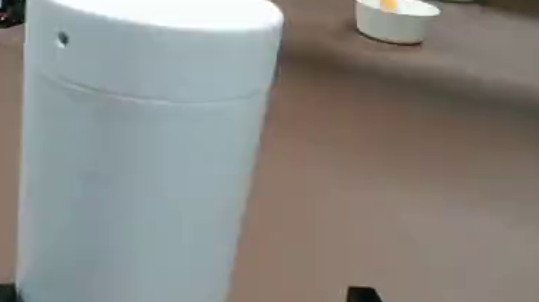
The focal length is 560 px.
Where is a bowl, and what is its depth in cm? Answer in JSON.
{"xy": [406, 26], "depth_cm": 75.6}
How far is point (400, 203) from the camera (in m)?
0.394
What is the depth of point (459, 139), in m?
0.504
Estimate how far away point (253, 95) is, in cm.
12.4
